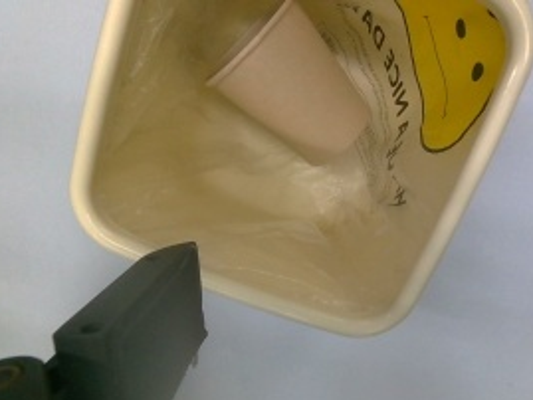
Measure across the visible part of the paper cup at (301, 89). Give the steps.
Actual span ~ 5.5 cm
Edges: (266, 126), (332, 58)
Span in the image = sqrt((332 - 266)**2 + (126 - 58)**2) = 95 px
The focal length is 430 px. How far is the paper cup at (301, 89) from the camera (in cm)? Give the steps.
Depth = focal length * actual span / span in the image = 430 * 5.5 / 95 = 24.9 cm
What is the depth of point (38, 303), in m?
0.35
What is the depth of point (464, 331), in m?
0.36
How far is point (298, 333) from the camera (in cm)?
35.9
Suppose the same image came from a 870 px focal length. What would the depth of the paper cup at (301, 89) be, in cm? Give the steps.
Depth = focal length * actual span / span in the image = 870 * 5.5 / 95 = 50.4 cm
